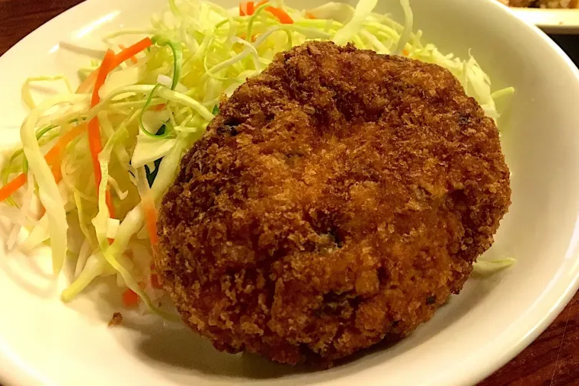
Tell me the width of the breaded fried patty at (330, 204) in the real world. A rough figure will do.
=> Around 9 cm.
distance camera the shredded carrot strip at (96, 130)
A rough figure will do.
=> Around 25 cm.
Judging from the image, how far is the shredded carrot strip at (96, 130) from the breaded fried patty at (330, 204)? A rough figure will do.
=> Around 8 cm.
